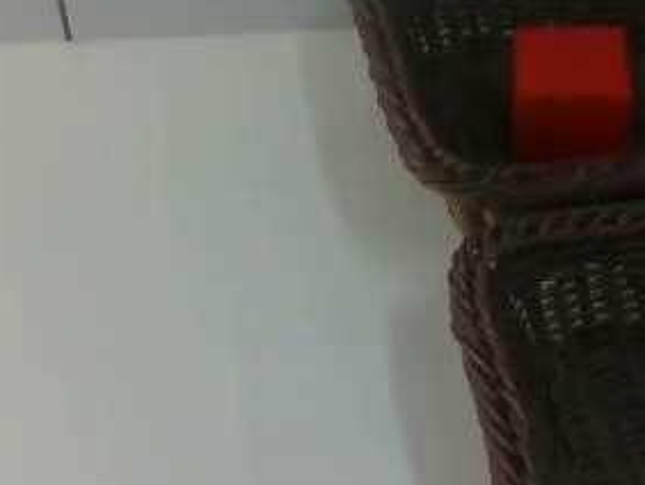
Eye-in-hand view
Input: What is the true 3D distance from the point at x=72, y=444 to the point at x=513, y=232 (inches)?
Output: 7 in
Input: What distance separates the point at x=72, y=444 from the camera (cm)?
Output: 55 cm
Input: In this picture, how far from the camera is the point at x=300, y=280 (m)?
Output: 0.62 m
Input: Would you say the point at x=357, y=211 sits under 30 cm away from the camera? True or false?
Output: false
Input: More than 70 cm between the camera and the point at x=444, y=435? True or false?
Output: false
